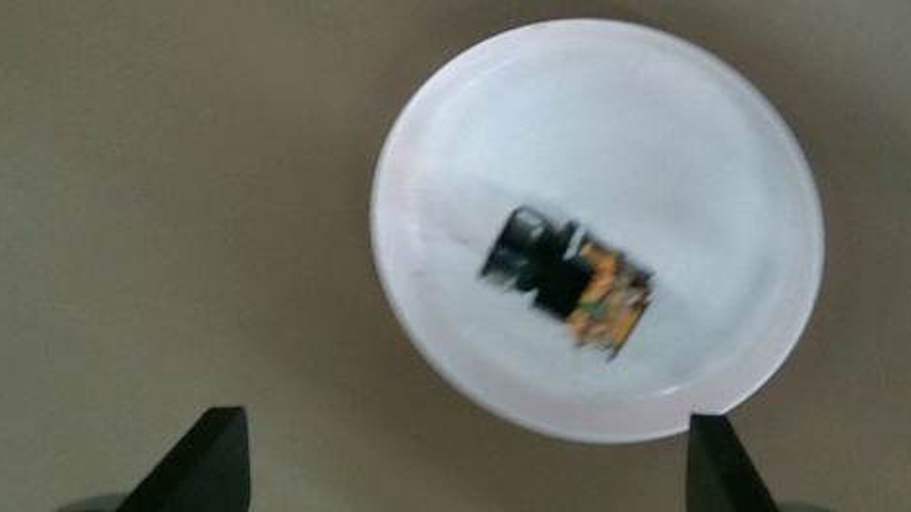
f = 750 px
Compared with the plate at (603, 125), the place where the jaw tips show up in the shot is lower.
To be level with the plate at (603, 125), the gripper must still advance 5.8 in.
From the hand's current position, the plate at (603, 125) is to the right.
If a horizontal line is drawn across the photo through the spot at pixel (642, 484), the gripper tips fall above it.
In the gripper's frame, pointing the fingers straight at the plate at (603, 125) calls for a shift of 1.7 in to the right and 2.2 in up.
